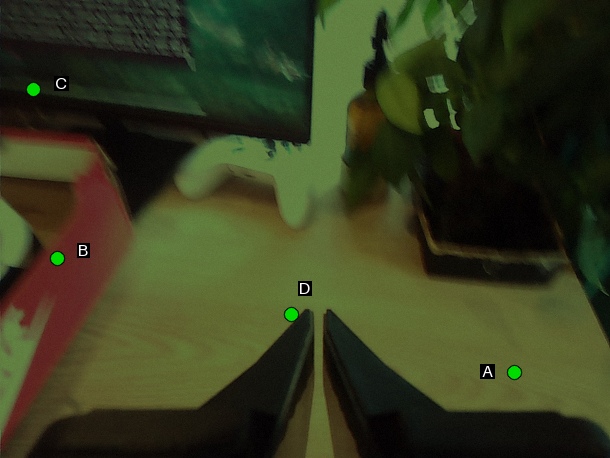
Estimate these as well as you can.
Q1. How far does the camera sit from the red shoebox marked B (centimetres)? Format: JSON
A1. {"estimate_cm": 32.1}

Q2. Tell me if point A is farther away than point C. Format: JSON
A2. {"estimate": false}

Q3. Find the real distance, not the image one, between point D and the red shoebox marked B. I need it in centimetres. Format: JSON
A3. {"estimate_cm": 19.0}

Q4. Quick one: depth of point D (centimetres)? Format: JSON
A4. {"estimate_cm": 39.0}

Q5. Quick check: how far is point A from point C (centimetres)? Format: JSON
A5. {"estimate_cm": 49.5}

